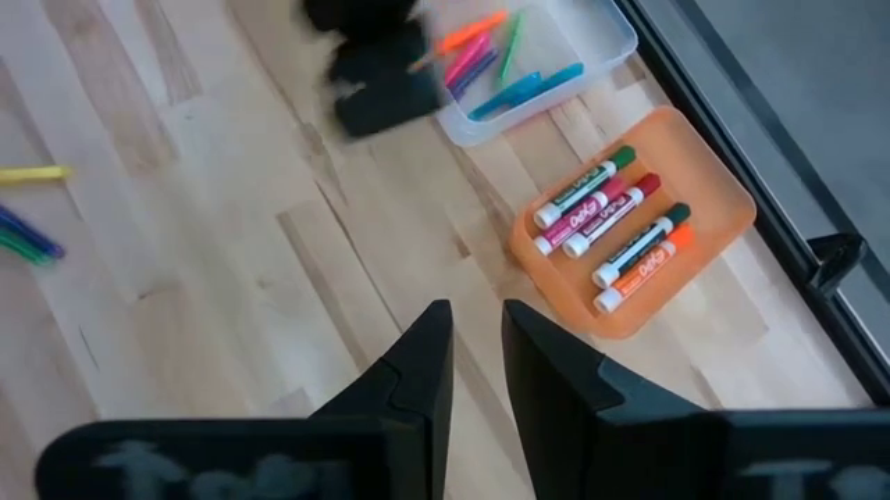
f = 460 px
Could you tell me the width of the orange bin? 7.6 inches
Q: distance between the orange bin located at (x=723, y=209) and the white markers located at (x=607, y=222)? 4.1 inches
